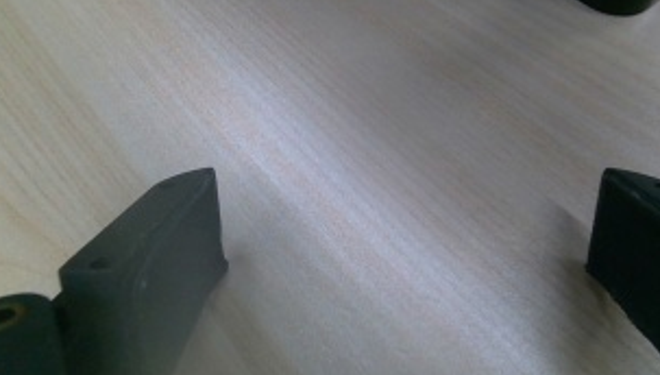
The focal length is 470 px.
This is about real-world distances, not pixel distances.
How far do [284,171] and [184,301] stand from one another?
44 mm

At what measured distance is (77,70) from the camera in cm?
13.3

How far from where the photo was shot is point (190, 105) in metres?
0.125

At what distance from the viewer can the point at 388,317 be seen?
0.097 m

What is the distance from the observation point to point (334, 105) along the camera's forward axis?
0.122m

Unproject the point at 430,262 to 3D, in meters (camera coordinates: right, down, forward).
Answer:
(0.022, 0.016, 0.102)

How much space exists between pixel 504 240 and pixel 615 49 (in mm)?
68

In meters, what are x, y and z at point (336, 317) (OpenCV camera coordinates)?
(0.002, 0.026, 0.098)

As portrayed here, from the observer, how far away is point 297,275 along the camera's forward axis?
0.336 feet

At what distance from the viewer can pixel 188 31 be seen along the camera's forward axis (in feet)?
0.449

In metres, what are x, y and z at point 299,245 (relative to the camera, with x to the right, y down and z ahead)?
(-0.006, 0.013, 0.106)

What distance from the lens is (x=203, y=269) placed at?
8.6cm

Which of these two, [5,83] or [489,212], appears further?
[5,83]

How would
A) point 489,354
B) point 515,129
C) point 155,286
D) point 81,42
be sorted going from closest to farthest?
1. point 155,286
2. point 489,354
3. point 515,129
4. point 81,42

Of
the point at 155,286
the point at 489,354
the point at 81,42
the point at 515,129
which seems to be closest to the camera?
the point at 155,286

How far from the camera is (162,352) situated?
0.072 metres

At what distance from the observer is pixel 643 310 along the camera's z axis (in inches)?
2.95

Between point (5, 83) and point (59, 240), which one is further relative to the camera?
point (5, 83)

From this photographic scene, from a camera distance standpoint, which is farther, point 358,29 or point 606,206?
point 358,29

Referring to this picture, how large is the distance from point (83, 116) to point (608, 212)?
12.4 cm

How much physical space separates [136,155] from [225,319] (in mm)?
48

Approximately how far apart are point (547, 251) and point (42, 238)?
0.112 m

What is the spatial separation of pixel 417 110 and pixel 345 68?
0.076 ft
